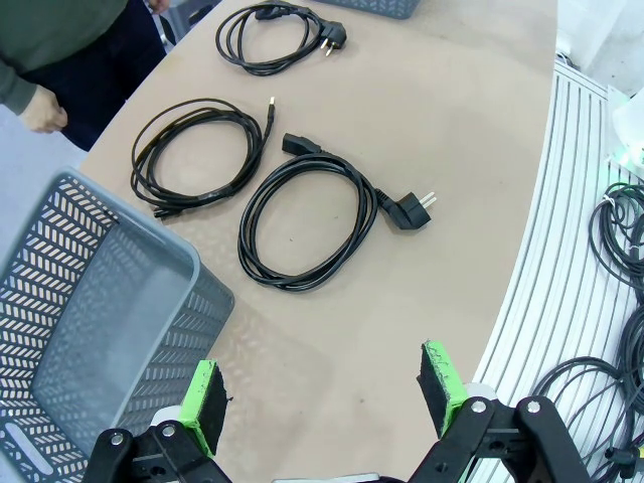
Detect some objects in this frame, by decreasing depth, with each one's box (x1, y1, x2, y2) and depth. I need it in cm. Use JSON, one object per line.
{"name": "black power cable", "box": [589, 183, 644, 304], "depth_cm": 51.4}
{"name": "black power cable", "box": [215, 0, 346, 76], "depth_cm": 46.4}
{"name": "black power cable", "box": [131, 98, 275, 218], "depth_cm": 41.2}
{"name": "gray plastic basket", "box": [0, 169, 233, 482], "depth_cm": 38.2}
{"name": "black power cable", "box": [237, 134, 436, 292], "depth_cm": 36.8}

